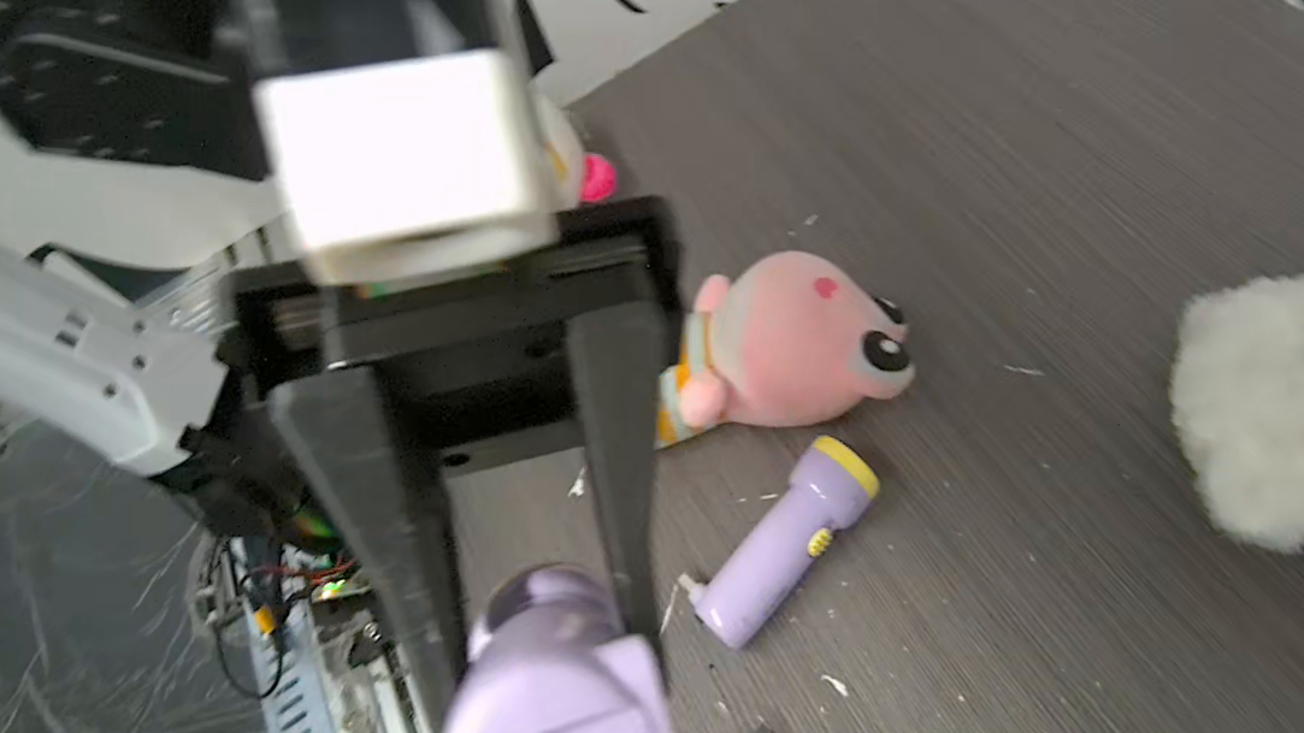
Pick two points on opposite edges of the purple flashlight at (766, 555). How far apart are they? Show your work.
Actual span ≈ 12.0 cm
Edges: (704, 622), (859, 457)
Span in the image = √((859 − 704)² + (622 − 457)²) = 226 px
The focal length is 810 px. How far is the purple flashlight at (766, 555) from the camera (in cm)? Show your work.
Distance = focal length × actual span / span in the image = 810 × 12.0 / 226 = 43.0 cm
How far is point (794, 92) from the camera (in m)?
0.660
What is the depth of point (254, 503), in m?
0.451
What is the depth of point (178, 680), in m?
0.531
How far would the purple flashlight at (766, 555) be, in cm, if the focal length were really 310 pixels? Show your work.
Distance = focal length × actual span / span in the image = 310 × 12.0 / 226 = 16.5 cm
